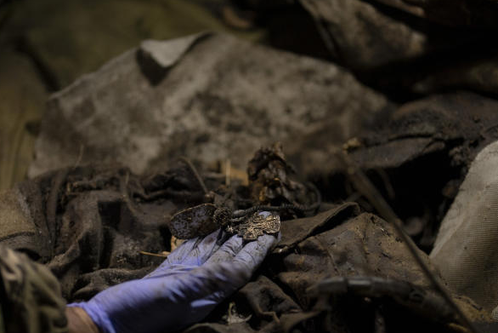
Query: Please tell me the depth of the purple latex glove as seen from the camera. I need it in inches. Answer in JSON.
Result: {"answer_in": 24.7}
